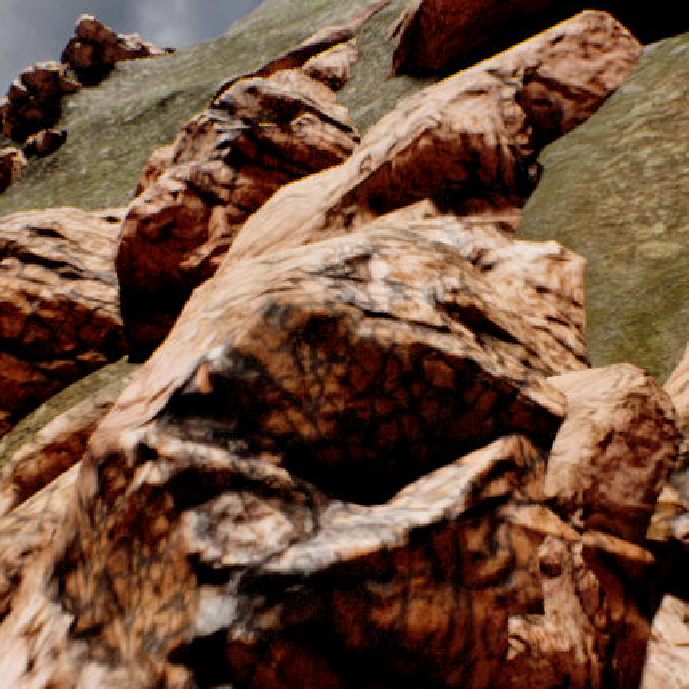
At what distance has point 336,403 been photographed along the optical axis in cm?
849

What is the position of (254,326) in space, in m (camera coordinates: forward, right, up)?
(8.82, -1.51, 0.25)

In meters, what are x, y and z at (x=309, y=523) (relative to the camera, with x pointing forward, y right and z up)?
(7.23, -0.51, -2.64)

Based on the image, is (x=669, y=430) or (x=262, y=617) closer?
(x=262, y=617)

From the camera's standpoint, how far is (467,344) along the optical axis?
929 centimetres

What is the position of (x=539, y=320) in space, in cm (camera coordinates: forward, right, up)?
(1295, 494, 54)

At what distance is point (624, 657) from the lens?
23.3ft

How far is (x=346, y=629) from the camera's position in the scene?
6.06m

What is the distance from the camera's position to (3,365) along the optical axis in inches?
999

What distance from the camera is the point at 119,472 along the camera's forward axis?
805cm

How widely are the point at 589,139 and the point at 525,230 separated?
5.74 metres

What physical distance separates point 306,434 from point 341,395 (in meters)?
0.87

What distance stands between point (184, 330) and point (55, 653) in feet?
20.6

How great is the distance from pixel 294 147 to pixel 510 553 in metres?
25.0

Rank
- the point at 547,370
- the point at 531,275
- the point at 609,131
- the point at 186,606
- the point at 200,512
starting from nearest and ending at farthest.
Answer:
the point at 186,606 < the point at 200,512 < the point at 547,370 < the point at 531,275 < the point at 609,131

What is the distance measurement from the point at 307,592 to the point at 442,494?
8.82 feet

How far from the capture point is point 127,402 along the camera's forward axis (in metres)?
9.69

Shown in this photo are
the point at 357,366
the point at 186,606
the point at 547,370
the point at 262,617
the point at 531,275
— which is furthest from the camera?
the point at 531,275

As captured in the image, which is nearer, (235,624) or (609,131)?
(235,624)

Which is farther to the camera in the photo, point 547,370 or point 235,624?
point 547,370

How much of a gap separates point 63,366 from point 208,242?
9326 millimetres

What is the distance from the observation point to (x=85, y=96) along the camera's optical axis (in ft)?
228

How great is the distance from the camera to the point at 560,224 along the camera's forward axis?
1703 cm
